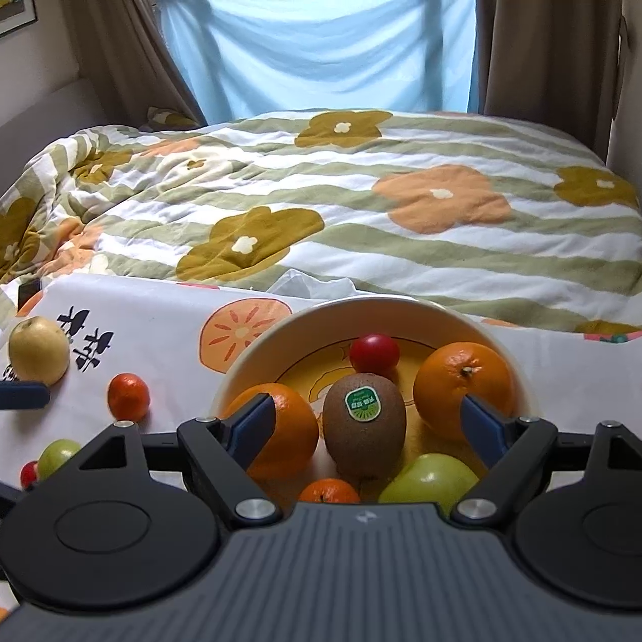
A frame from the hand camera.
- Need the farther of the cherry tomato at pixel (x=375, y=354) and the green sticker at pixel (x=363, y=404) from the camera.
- the cherry tomato
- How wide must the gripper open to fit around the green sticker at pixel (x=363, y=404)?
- approx. 1.8 cm
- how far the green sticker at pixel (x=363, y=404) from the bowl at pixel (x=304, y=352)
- approx. 8.3 cm
